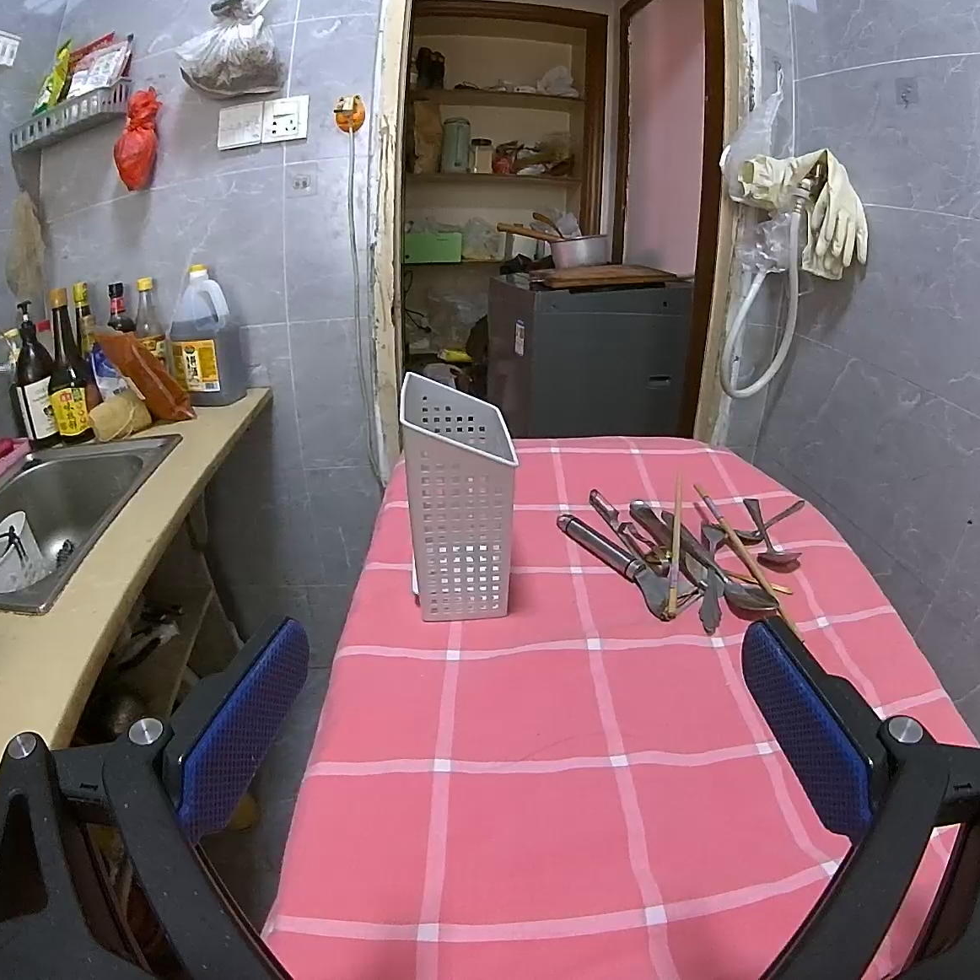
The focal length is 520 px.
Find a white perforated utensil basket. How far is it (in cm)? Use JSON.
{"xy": [472, 452], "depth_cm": 33.2}
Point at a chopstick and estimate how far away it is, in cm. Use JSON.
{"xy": [739, 547], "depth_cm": 46.5}
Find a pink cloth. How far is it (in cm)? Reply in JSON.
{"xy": [561, 788], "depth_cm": 25.3}
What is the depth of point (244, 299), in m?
0.816
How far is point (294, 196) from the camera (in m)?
0.758
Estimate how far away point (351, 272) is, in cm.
84.9
